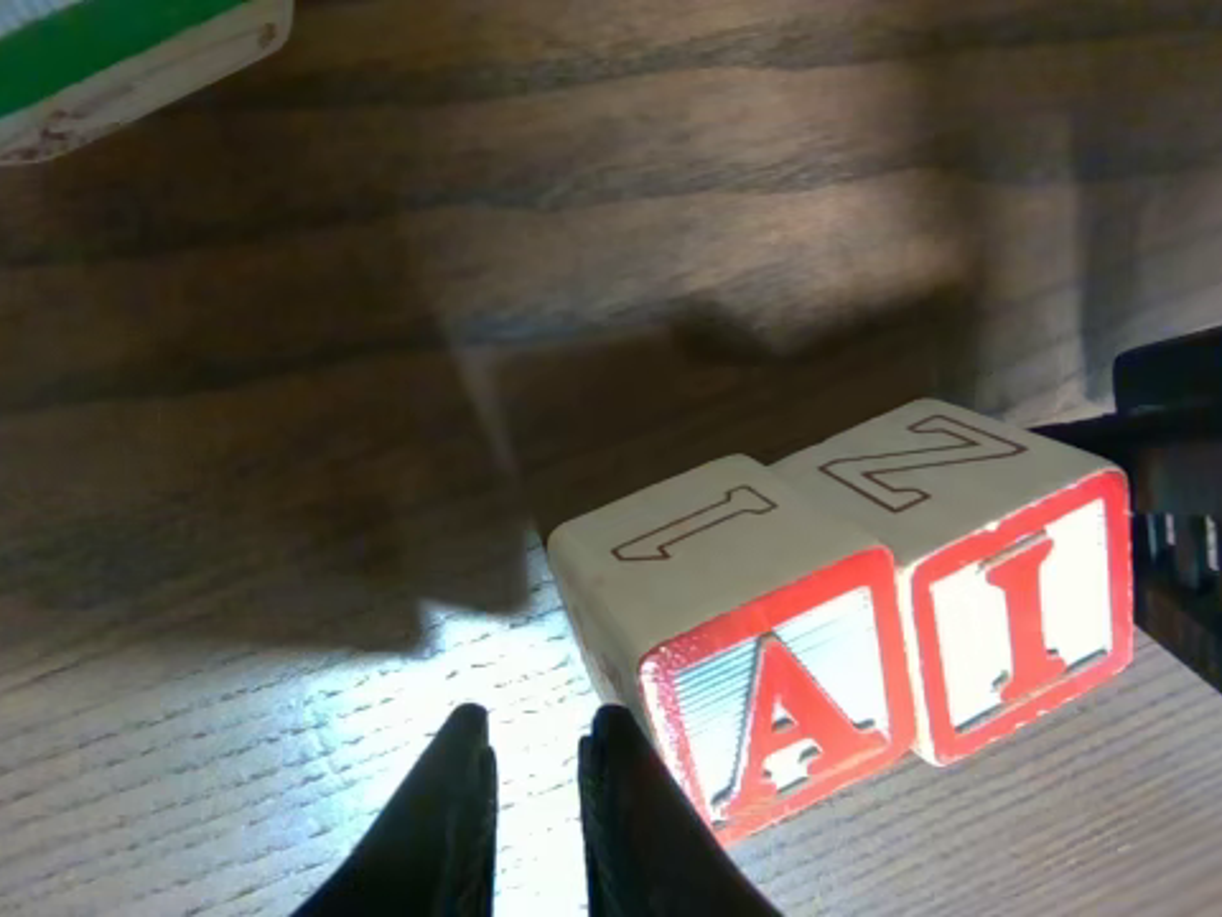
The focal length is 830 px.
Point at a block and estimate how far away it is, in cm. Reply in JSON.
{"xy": [726, 589], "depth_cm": 8.5}
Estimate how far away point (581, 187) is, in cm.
9.3
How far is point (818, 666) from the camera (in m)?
0.087
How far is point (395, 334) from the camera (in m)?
0.093
